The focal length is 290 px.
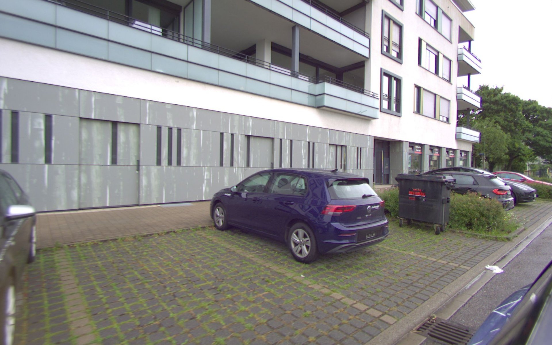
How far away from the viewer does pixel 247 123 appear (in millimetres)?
11373

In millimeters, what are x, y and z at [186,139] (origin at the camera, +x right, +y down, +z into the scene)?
(-2924, -996, 9740)

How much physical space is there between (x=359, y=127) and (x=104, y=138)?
12.8 m

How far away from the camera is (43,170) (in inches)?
288

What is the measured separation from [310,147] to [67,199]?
9.66 meters

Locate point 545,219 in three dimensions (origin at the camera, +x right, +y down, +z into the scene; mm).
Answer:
(8490, 1511, 8865)

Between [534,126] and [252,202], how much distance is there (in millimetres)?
60753

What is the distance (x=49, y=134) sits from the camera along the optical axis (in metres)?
7.39

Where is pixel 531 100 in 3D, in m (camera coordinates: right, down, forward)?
(45.59, -11.65, 50.30)

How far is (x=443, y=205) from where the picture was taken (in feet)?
22.2

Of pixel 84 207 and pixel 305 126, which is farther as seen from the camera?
pixel 305 126

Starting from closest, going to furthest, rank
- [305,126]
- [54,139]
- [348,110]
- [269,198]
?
[269,198] → [54,139] → [305,126] → [348,110]

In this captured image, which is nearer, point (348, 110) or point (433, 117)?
point (348, 110)

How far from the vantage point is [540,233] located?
717 cm

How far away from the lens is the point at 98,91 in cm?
806

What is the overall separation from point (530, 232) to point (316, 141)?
865 cm

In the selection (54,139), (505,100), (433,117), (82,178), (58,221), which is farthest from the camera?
(505,100)

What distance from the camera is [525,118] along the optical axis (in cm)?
4402

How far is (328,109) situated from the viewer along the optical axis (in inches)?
571

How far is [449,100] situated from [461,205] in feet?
74.0

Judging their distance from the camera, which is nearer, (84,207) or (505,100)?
(84,207)

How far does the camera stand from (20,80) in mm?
6980

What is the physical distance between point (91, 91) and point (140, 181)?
110 inches
